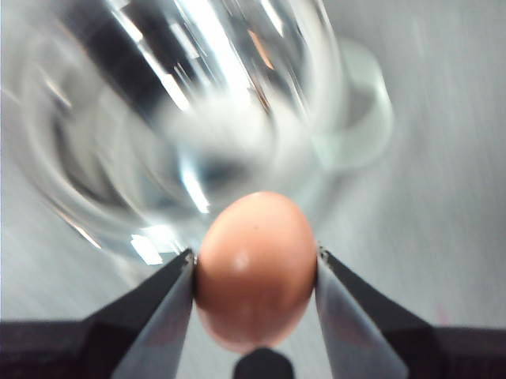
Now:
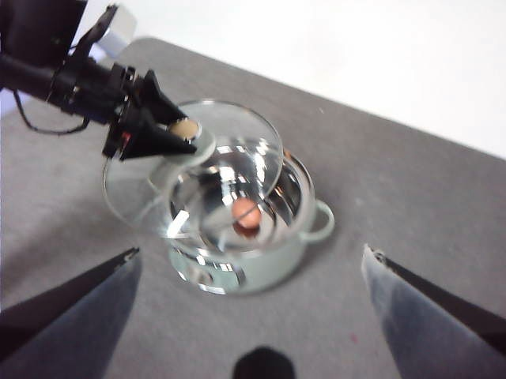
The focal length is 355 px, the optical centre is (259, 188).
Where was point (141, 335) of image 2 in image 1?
hidden
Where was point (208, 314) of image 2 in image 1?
hidden
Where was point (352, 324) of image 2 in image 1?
[435, 282]
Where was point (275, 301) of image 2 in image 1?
hidden
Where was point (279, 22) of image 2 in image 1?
out of view
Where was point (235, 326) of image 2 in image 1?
hidden
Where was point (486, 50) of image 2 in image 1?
out of view
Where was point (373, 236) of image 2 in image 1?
[459, 108]
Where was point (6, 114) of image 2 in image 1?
out of view
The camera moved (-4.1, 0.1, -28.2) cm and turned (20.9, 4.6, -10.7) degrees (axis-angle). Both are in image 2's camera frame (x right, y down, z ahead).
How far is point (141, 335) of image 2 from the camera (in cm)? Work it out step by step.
Match in image 1: hidden, so can't triangulate
Estimated depth ≈ 53.3 cm
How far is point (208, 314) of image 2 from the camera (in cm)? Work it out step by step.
Match in image 1: hidden, so can't triangulate
Estimated depth ≈ 55.4 cm
